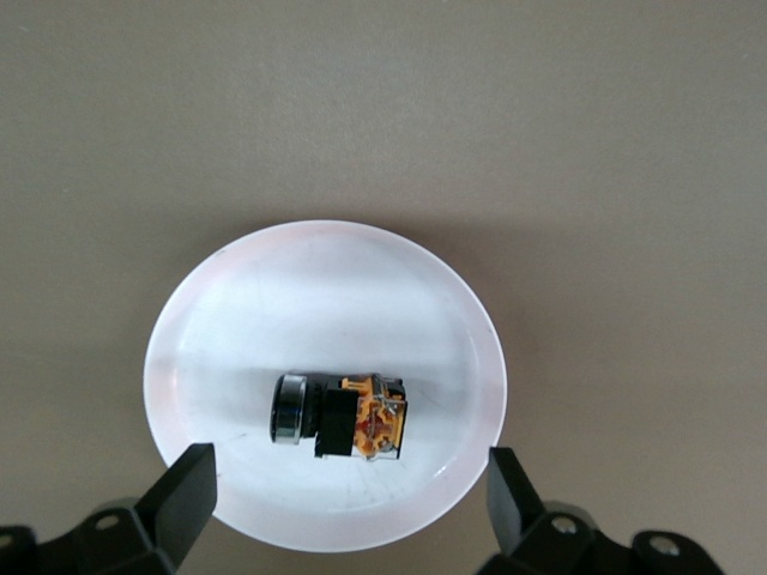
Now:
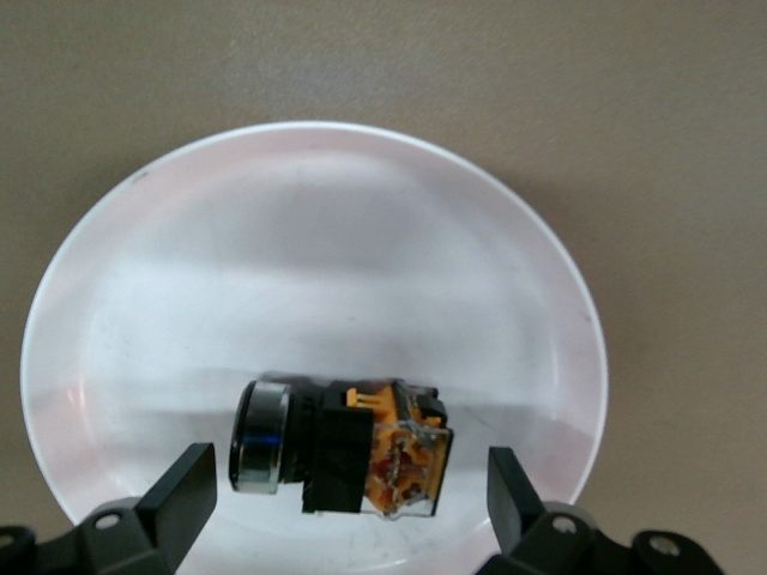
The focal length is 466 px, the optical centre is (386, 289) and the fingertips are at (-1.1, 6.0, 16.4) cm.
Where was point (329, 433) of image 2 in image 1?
[330, 406]
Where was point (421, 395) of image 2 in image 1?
[390, 383]
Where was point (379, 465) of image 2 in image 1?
[362, 424]
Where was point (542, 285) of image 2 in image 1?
[463, 310]
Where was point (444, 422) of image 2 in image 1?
[403, 397]
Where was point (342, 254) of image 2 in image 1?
[337, 293]
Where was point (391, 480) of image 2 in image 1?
[370, 435]
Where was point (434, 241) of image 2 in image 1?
[395, 284]
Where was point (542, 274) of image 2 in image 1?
[462, 304]
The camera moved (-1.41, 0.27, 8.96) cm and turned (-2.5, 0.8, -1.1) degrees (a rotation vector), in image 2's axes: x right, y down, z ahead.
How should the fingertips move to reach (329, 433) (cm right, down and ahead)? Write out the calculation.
Same point in image 1: (330, 406)
Lens distortion: small
With the camera's turn undone = (330, 406) rotated by (2.5, -0.8, 1.1) degrees = (322, 384)
Parallax in y = 384 - 433 = -49 px
Pixels from centre = 384 - 289 = 95 px
Depth = (focal length * move down - pixels from centre * move ahead) / parallax = (466 * 0.27 - 95 * 8.96) / (-49) = (125.82 - 851.2) / (-49) = -725.38 / (-49) = 14.8 cm
Right of the camera = (x - centre x) * depth / focal length = (329 - 386) * 14.8 / 466 = -1.8 cm
Down from the camera = (y - centre y) * depth / focal length = (433 - 289) * 14.8 / 466 = 4.6 cm
From the fingertips = (right, down, depth) - fingertips = (-1.8, 4.6, 14.8) - (-1.1, 6.0, 16.4) = (-0.7, -1.4, -1.6) cm
If I closed now, would that point be between the fingertips? maybe
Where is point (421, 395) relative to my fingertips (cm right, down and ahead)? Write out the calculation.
Same point in image 1: (390, 383)
Lens distortion: small
With the camera's turn undone = (390, 383) rotated by (2.5, -0.8, 1.1) degrees = (382, 362)
Parallax in x = 382 - 421 = -39 px
Pixels from centre = 382 - 386 = -4 px
Depth = (focal length * move right - pixels from centre * move ahead) / parallax = (466 * (-1.41) - (-4) * 8.96) / (-39) = (-657.06 - (-35.84)) / (-39) = -621.22 / (-39) = 15.9 cm
Right of the camera = (x - centre x) * depth / focal length = (421 - 386) * 15.9 / 466 = 1.2 cm
Down from the camera = (y - centre y) * depth / focal length = (395 - 289) * 15.9 / 466 = 3.6 cm
From the fingertips = (right, down, depth) - fingertips = (1.2, 3.6, 15.9) - (-1.1, 6.0, 16.4) = (2.3, -2.4, -0.5) cm
If I closed now, would that point be between the fingertips? no
